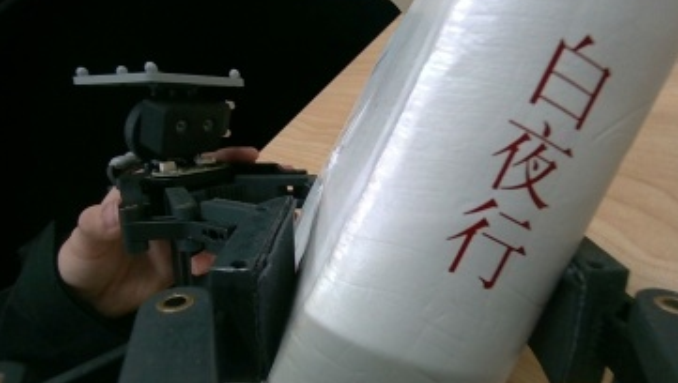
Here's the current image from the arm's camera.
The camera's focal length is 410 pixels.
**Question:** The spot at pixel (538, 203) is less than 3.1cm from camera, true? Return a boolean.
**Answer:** False

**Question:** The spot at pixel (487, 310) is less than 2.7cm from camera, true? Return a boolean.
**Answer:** False

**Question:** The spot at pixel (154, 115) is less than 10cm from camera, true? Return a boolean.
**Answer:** False

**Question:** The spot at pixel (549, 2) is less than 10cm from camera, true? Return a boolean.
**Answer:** True

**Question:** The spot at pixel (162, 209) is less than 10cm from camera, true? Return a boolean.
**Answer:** False

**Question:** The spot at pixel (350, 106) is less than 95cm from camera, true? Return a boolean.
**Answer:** True

